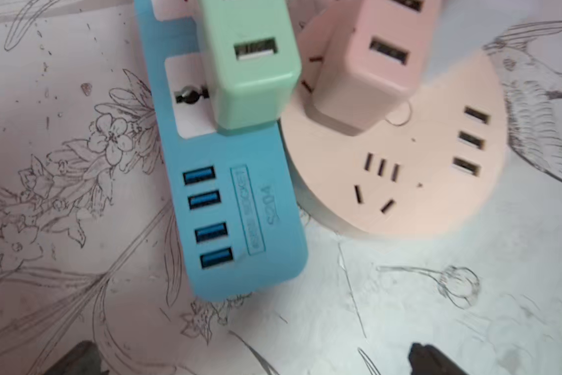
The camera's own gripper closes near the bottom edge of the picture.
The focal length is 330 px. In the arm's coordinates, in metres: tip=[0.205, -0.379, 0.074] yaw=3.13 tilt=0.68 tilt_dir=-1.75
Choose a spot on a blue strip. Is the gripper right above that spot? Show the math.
Blue strip: at (245, 210)
Spot straight below the gripper: (242, 317)
Offset right in the image ≈ -0.001 m
Offset up in the image ≈ 0.043 m
Image right, in the arm's axes = (cos(yaw), sin(yaw)) = (cos(3.13), sin(3.13)) = (-1.000, 0.012)
Image up, in the arm's axes = (-sin(yaw), cos(yaw)) = (-0.012, -1.000)
Move = offset right · image right + offset up · image up = -0.001 · (-1.000, 0.012) + 0.043 · (-0.012, -1.000) = (0.000, -0.043) m
Target = tip + move = (0.205, -0.379) + (0.000, -0.043) = (0.205, -0.422) m
Distance to move = √(0.000² + (-0.043)²) = 0.043 m
Lined up (within 0.02 m)? 0.043 ≥ 0.02, so no
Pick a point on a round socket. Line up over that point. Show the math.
Round socket: at (416, 191)
Spot straight below the gripper: (242, 317)
Offset right in the image ≈ 0.072 m
Offset up in the image ≈ 0.052 m
Image right, in the arm's axes = (cos(yaw), sin(yaw)) = (cos(3.13), sin(3.13)) = (-1.000, 0.012)
Image up, in the arm's axes = (-sin(yaw), cos(yaw)) = (-0.012, -1.000)
Move = offset right · image right + offset up · image up = 0.072 · (-1.000, 0.012) + 0.052 · (-0.012, -1.000) = (-0.073, -0.051) m
Target = tip + move = (0.205, -0.379) + (-0.073, -0.051) = (0.132, -0.430) m
Distance to move = √((-0.073)² + (-0.051)²) = 0.089 m
Lined up already (within 0.02 m)? 0.089 ≥ 0.02, so no
